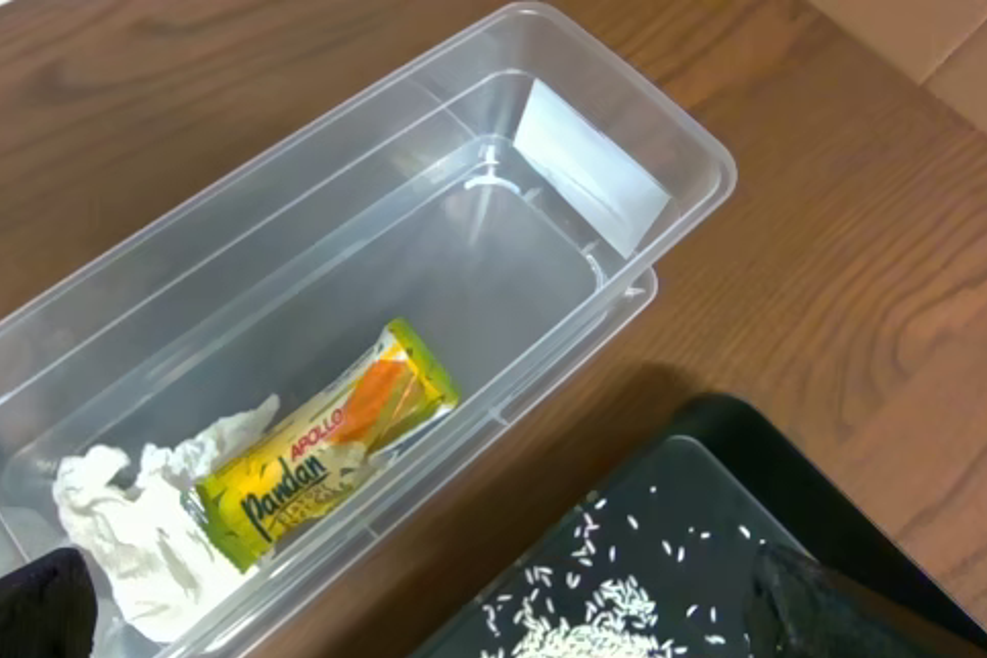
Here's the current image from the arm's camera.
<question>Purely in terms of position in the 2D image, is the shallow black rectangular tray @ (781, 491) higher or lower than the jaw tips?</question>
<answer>Higher.</answer>
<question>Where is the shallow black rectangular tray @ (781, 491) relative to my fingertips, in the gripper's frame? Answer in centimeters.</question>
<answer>Right: 17.4 centimetres, down: 11.0 centimetres, forward: 18.5 centimetres.</answer>
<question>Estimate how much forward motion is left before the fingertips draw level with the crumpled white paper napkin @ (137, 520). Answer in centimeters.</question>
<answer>15.1 centimetres.</answer>
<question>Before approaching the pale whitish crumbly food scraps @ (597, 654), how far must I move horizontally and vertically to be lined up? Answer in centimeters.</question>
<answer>Right: 8.4 centimetres, down: 16.7 centimetres.</answer>
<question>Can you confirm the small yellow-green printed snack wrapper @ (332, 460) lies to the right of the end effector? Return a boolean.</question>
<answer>False</answer>
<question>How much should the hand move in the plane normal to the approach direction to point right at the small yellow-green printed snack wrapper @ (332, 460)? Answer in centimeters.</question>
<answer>Left: 3.6 centimetres, down: 9.7 centimetres.</answer>
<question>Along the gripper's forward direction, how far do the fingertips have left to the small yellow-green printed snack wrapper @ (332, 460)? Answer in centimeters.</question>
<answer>18.9 centimetres.</answer>
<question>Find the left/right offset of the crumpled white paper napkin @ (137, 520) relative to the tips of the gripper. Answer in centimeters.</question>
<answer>Left: 11.3 centimetres.</answer>
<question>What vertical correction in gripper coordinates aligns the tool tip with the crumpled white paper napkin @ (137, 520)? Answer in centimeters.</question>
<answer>Down: 10.2 centimetres.</answer>
